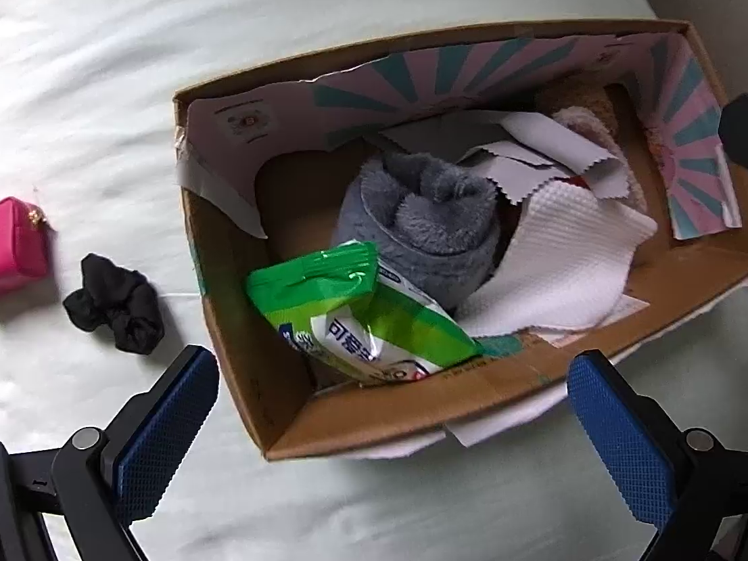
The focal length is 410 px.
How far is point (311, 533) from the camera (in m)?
0.225
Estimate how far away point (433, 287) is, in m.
0.190
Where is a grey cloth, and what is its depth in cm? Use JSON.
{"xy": [429, 220], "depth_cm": 18.3}
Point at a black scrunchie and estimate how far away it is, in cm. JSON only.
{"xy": [114, 296], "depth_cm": 21.0}
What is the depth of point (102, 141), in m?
0.234
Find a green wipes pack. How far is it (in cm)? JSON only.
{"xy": [343, 308], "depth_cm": 15.7}
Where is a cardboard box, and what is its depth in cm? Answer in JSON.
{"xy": [678, 275], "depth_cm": 20.8}
